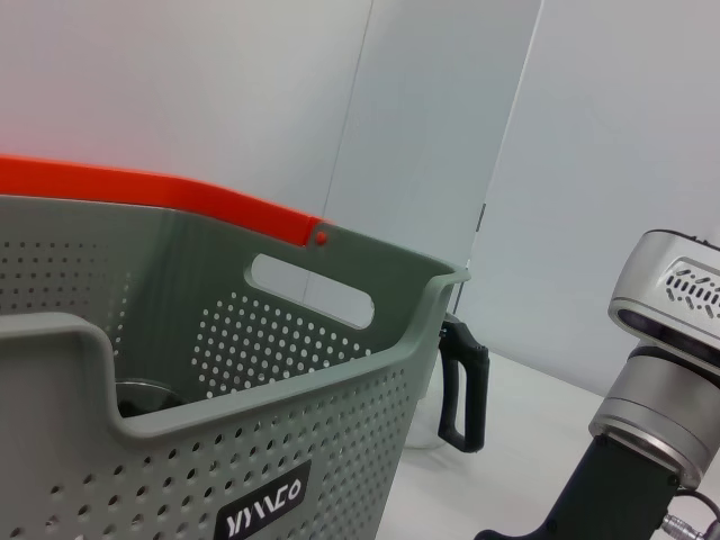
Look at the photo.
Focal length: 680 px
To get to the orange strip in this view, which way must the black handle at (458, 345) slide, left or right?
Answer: Left.
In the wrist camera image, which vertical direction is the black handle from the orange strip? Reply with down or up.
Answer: Down.
